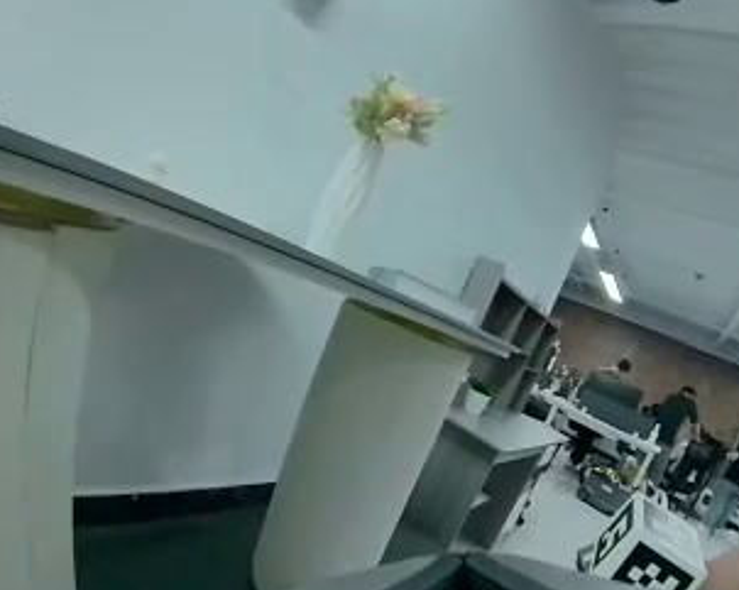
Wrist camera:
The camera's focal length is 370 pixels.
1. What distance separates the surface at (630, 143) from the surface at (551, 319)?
1.72 m
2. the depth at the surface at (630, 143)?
2.34 m
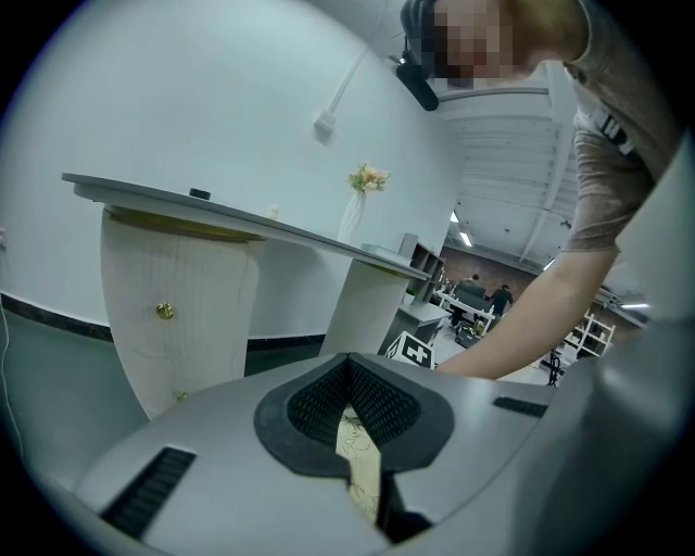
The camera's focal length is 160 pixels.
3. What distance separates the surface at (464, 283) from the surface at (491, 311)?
0.88 m
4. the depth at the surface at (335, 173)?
0.77 m
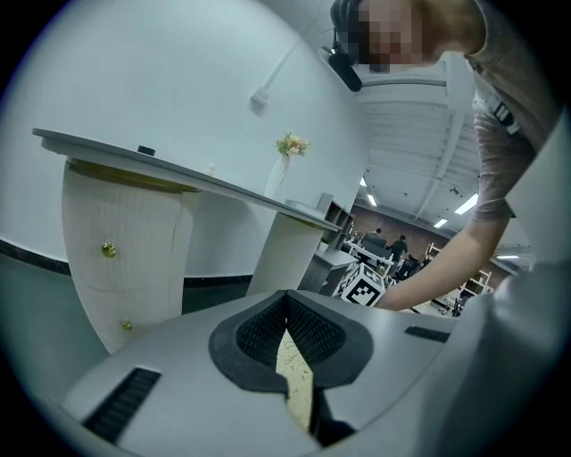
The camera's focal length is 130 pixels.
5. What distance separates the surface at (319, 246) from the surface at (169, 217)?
1.43 m
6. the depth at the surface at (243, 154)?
0.70 m
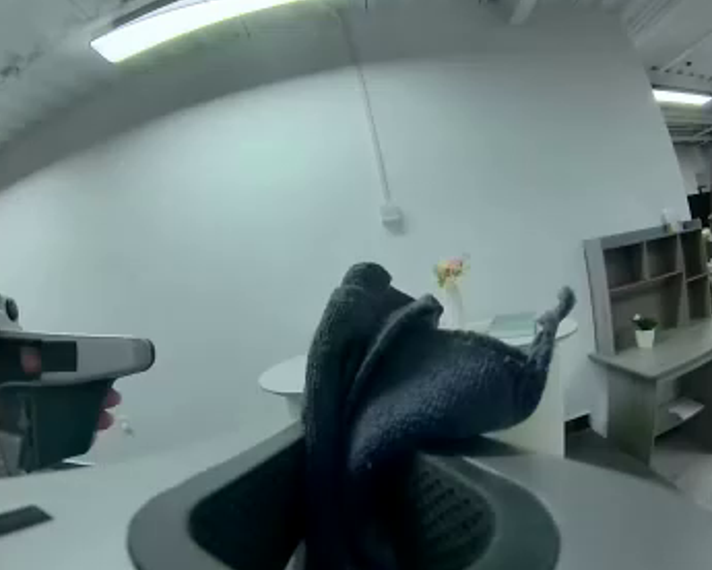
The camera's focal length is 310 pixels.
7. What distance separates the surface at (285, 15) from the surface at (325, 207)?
1.17 m
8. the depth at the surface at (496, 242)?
1.43 m
